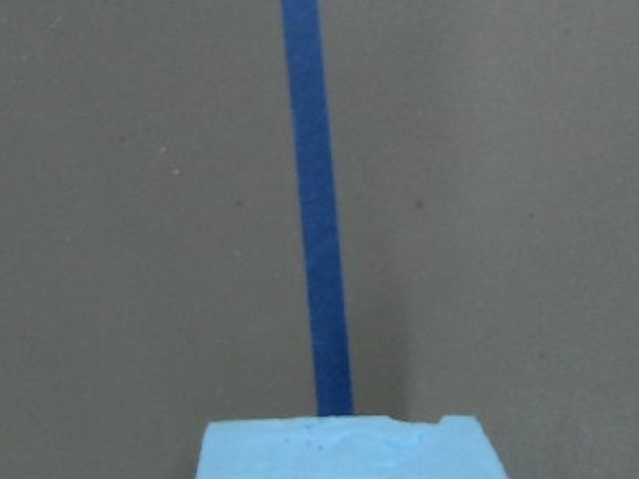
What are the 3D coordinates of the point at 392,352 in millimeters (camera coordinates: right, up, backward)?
(20, -30, -197)

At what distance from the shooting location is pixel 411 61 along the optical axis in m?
0.190

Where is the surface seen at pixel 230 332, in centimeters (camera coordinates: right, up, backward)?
(-2.4, -2.5, -19.6)

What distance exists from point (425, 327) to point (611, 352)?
5.0cm

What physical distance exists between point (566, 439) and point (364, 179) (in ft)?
0.290

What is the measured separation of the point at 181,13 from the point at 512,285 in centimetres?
11.5

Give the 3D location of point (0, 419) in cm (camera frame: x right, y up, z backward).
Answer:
(-8.8, -4.9, -19.7)

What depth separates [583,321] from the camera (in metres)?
0.197

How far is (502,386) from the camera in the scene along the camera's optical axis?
19.8cm

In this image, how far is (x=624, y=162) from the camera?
19.3 cm

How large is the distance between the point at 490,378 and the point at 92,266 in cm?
11.2

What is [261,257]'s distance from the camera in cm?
19.4

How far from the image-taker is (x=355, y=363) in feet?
0.646

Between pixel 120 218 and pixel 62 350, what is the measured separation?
1.56 inches

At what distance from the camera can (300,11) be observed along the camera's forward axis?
0.189 m

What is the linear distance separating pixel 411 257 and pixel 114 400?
90 millimetres

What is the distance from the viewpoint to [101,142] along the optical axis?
0.191 metres

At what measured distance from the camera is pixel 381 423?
0.512 feet
